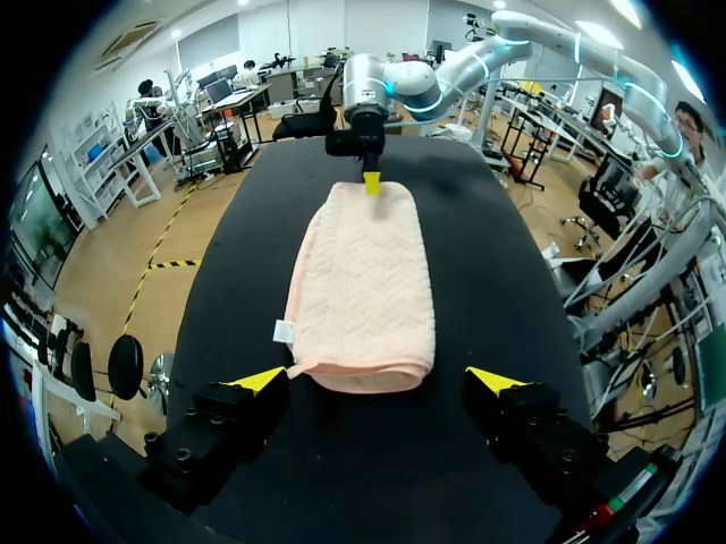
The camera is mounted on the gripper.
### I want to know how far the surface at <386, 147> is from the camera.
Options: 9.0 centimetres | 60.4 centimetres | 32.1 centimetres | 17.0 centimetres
60.4 centimetres

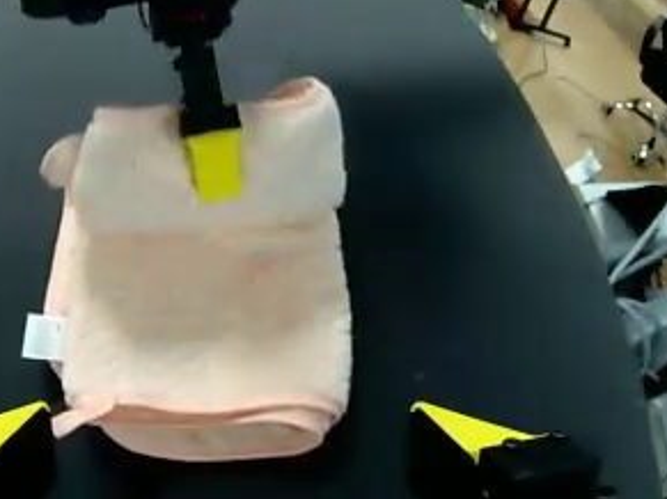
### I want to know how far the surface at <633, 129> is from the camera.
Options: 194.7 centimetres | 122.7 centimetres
194.7 centimetres

